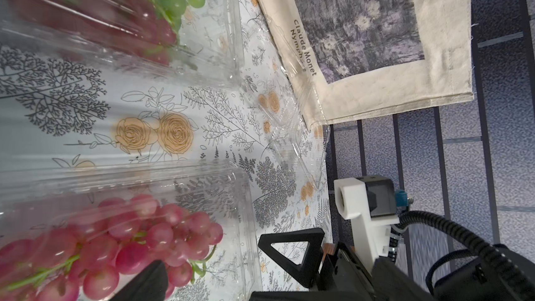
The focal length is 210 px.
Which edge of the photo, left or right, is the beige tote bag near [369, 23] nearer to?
right
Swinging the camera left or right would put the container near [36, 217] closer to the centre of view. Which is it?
left
